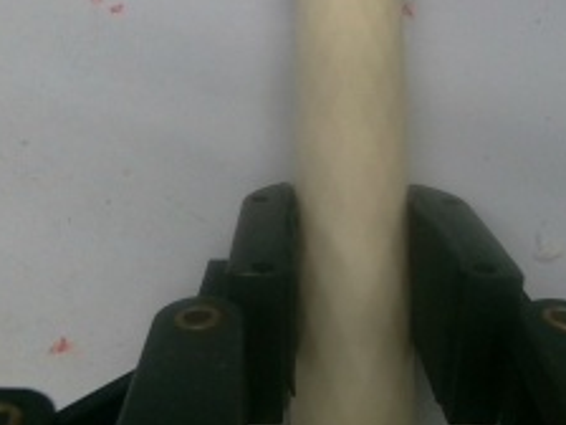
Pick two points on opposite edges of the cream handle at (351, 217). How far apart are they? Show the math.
Actual size ~ 1.7 cm
Opposite edges: (301, 217), (405, 217)
Apparent size = 405 - 301 = 104 px
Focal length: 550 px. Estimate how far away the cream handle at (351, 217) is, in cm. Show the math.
Distance from the camera = focal length * actual size / apparent size = 550 * 1.7 / 104 = 9.0 cm
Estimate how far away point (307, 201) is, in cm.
9.4
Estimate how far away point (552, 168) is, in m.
0.125
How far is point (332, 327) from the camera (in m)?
0.085
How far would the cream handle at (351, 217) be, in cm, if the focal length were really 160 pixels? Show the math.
Distance from the camera = focal length * actual size / apparent size = 160 * 1.7 / 104 = 2.6 cm
